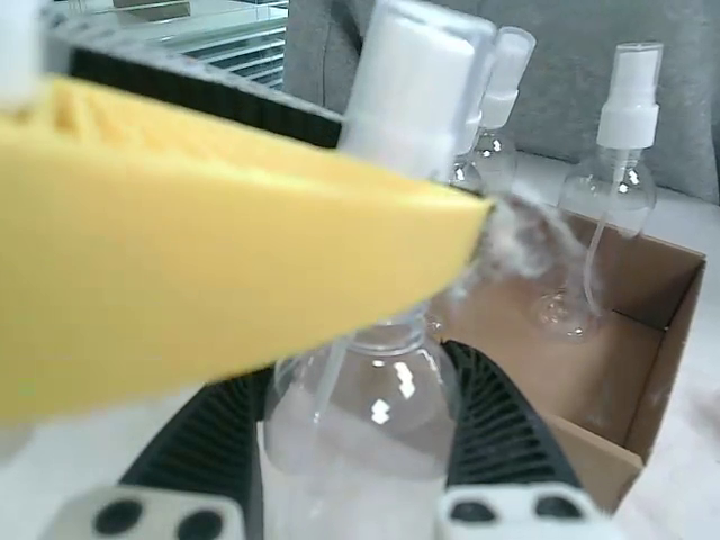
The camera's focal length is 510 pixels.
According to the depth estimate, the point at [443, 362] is 113 mm from the camera.
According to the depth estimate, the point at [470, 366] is 115 mm from the camera.
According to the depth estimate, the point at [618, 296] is 326 mm from the camera.
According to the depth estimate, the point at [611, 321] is 333 mm from the camera.
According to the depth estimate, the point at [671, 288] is 304 mm from the camera.
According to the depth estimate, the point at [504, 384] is 108 mm from the camera.
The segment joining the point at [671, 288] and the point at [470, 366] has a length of 246 mm.
